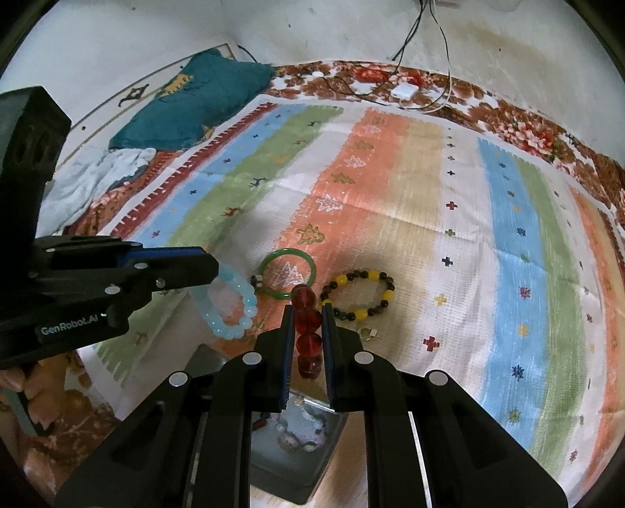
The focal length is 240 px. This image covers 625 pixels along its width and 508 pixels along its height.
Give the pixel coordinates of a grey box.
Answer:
(296, 449)

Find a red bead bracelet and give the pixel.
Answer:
(308,332)

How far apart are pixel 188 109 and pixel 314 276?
657 mm

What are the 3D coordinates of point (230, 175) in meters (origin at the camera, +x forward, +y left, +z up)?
(0.446, 0.162, 0.163)

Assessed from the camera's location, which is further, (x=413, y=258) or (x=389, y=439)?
(x=413, y=258)

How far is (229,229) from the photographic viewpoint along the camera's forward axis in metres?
0.356

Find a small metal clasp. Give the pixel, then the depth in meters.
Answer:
[368, 333], 0.246 meters

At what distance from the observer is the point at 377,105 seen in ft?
1.933

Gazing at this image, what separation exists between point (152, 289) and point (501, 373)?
0.337 meters

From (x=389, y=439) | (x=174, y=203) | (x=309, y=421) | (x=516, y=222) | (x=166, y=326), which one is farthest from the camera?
(x=174, y=203)

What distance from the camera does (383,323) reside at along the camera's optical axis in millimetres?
252

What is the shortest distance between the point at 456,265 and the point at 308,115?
53.6 centimetres

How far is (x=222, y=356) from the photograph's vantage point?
0.180 m

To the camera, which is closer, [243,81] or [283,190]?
[283,190]

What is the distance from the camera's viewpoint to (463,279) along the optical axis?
266 mm

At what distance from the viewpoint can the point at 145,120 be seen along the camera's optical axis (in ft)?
1.816

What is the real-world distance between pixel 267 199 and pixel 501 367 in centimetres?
42.2

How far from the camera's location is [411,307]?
0.847 ft

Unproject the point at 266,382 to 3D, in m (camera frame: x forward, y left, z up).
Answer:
(0.071, 0.015, -0.042)

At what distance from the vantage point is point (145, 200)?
436 mm
